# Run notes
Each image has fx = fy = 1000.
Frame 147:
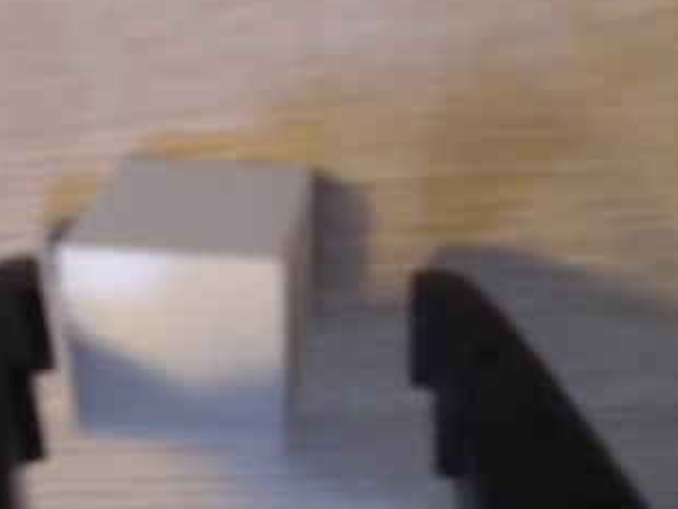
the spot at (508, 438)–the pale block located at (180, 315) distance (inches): 1.7
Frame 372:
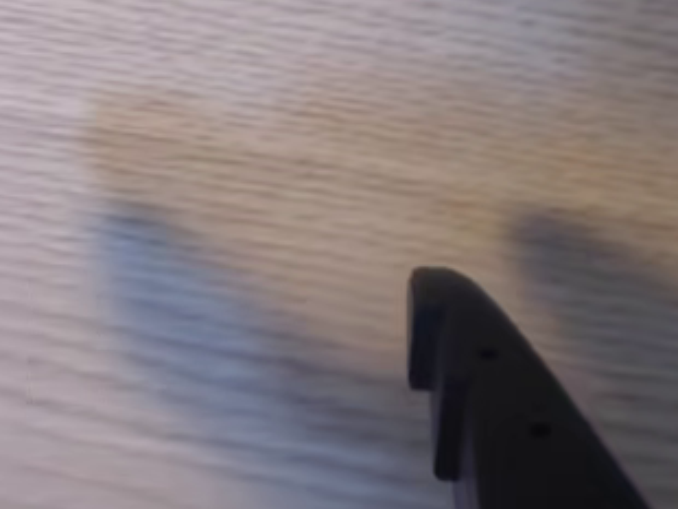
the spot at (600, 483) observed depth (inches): 3.6
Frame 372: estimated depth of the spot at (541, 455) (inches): 3.7
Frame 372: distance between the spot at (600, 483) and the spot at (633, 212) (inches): 4.1
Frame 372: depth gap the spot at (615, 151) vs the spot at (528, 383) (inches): 3.2
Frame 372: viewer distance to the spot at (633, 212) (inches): 7.3
